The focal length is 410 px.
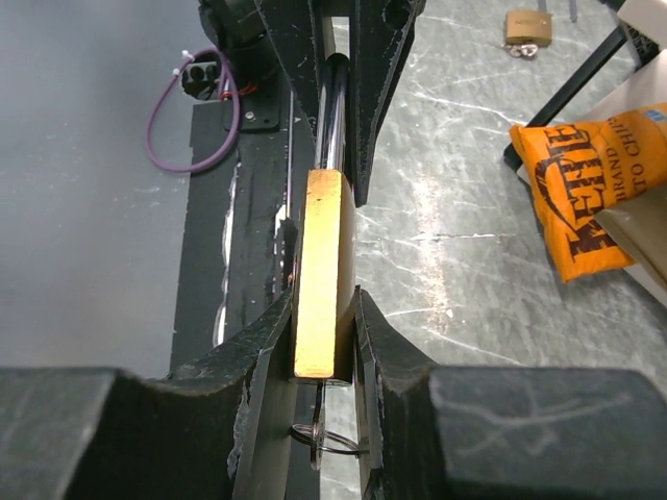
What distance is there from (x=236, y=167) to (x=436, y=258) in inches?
10.20

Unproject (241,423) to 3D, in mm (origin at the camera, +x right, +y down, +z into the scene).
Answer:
(-16, 29, 67)

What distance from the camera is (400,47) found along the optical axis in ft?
0.415

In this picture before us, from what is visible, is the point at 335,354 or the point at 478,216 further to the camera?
the point at 478,216

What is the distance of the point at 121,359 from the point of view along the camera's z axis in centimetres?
42.3

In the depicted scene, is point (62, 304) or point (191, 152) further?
point (191, 152)

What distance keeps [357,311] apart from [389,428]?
69 mm

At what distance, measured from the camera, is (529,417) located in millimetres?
31

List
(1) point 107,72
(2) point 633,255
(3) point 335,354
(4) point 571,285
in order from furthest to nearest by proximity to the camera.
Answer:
1. (1) point 107,72
2. (4) point 571,285
3. (2) point 633,255
4. (3) point 335,354

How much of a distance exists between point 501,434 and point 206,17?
1.640 feet

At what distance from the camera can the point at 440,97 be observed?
514mm

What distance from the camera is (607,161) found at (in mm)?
393

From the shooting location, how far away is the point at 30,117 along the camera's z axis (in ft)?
1.798

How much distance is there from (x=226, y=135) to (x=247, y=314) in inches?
8.95

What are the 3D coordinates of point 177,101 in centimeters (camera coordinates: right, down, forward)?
(-21.6, -19.3, 53.7)

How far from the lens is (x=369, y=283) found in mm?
437

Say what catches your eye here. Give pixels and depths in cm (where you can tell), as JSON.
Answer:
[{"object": "wire ring", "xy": [331, 438]}, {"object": "orange chips bag", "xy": [594, 188], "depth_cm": 39.2}]

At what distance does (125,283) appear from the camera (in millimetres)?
453
